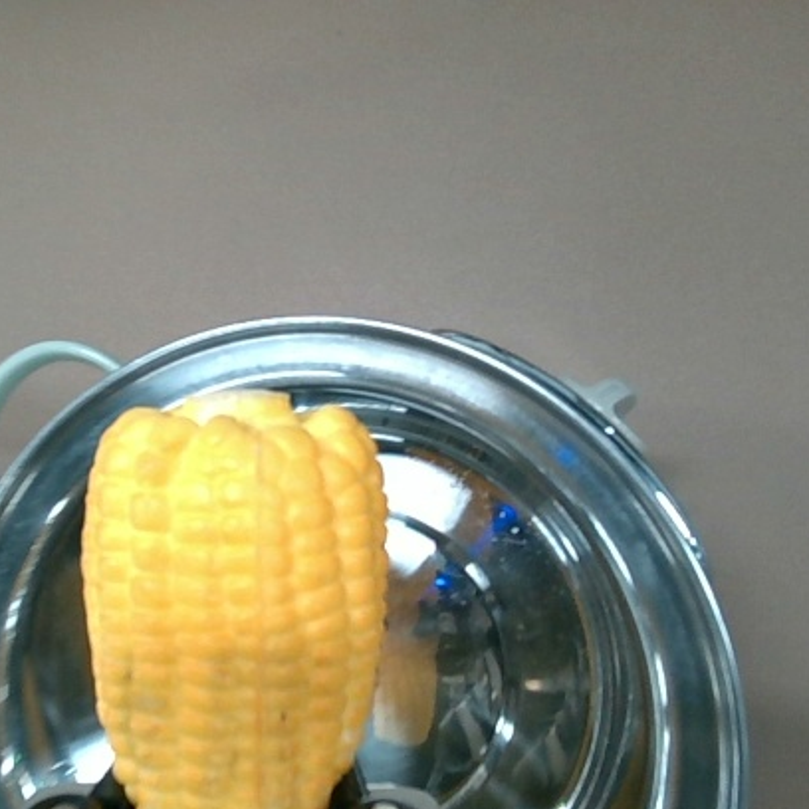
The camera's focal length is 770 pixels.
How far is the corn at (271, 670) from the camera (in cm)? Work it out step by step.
True size ≈ 4.6 cm
Edge pixels: (94, 670), (375, 670)
Size in pixels = 375 - 94 = 281 px
Depth = focal length × true size / size in pixels = 770 × 4.6 / 281 = 12.6 cm
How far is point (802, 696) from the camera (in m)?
0.307
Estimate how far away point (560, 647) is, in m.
0.279
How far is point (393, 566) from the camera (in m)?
0.319
